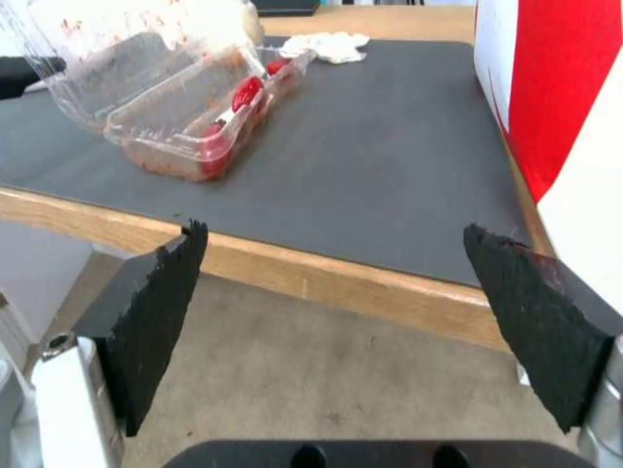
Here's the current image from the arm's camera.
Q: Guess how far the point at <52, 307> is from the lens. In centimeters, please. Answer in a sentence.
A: Seen from the camera, the point at <52, 307> lies at a depth of 117.5 centimeters.
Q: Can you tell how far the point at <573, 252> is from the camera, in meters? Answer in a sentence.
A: The z-distance from the camera to the point at <573, 252> is 0.149 meters.
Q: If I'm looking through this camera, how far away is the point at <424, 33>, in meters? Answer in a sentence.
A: The point at <424, 33> lies at roughly 0.519 meters from the camera.
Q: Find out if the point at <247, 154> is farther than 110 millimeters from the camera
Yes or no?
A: yes
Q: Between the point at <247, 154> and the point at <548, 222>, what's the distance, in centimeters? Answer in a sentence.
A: The actual distance between the point at <247, 154> and the point at <548, 222> is close to 21.7 centimeters.
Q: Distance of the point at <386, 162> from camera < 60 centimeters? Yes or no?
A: yes
